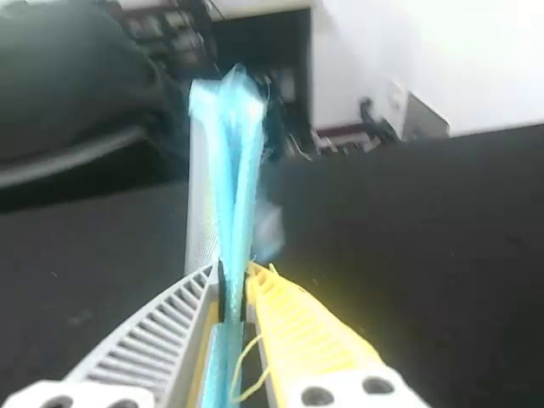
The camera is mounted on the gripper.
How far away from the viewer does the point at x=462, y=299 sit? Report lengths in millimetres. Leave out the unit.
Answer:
350
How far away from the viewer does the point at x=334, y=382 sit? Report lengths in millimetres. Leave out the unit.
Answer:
74
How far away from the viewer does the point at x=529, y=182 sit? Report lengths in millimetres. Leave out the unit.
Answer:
468
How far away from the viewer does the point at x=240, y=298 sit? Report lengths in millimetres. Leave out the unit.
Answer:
125
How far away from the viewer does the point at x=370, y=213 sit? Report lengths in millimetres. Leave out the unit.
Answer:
453
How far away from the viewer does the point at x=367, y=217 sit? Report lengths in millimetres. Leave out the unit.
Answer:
448
